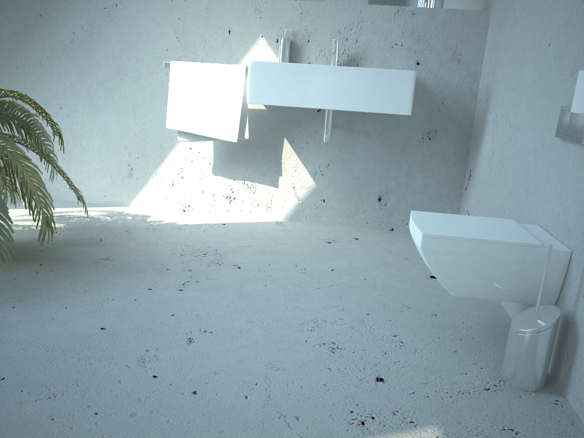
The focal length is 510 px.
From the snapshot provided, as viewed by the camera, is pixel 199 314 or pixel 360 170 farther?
pixel 360 170

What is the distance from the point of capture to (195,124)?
108 inches

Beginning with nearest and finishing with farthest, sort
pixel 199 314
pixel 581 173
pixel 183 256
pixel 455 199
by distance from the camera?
1. pixel 581 173
2. pixel 199 314
3. pixel 183 256
4. pixel 455 199

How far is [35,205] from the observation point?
203cm

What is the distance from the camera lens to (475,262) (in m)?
1.52

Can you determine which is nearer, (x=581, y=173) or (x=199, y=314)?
(x=581, y=173)

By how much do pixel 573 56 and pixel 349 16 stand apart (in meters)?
1.37

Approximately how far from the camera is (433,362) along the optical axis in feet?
5.15

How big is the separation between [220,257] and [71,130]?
1397 mm

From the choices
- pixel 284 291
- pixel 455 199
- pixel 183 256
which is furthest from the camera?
pixel 455 199

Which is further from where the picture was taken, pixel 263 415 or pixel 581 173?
pixel 581 173

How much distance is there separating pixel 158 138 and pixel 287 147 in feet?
2.53

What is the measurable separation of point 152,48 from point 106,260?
131 cm

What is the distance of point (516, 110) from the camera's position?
2.07 metres

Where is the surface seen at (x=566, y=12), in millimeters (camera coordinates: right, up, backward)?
(908, 682, -1672)

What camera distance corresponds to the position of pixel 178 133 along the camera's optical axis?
2789 mm

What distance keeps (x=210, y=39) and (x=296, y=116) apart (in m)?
0.63

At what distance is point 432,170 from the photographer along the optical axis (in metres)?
2.86

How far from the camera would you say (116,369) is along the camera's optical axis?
4.66 feet

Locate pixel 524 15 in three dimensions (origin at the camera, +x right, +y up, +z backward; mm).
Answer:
(960, 838, -2084)

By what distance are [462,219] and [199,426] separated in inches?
41.7

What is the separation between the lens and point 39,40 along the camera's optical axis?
2917 mm

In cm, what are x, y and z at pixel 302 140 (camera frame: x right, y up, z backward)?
(6, 45, -289)
